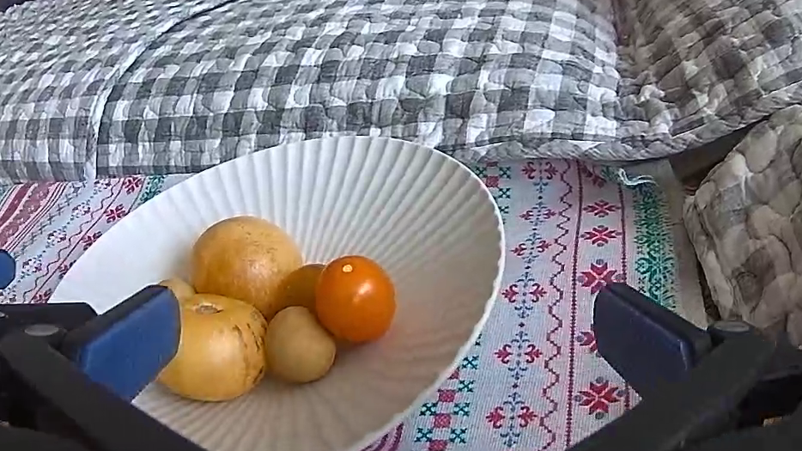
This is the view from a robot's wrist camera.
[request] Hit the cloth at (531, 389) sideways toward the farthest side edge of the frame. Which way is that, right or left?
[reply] left
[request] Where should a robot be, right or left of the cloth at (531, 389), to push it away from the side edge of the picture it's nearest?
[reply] right
